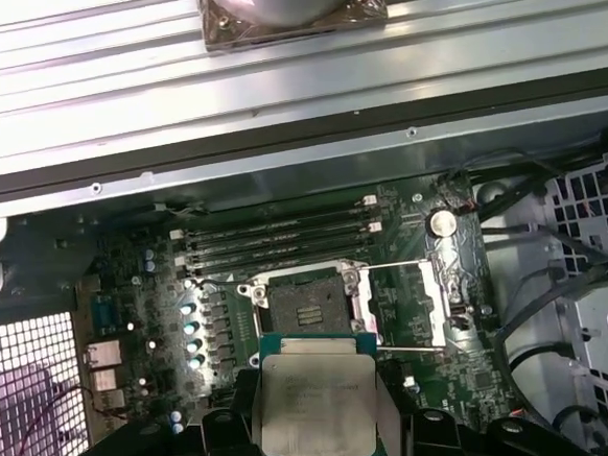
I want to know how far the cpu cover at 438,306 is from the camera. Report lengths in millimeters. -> 320mm
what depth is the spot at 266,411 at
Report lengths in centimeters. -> 15.5cm
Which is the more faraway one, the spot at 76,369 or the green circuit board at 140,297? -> The green circuit board at 140,297
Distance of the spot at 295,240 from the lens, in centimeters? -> 32.2cm
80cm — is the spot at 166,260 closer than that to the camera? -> Yes
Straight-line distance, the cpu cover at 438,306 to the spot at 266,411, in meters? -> 0.202m
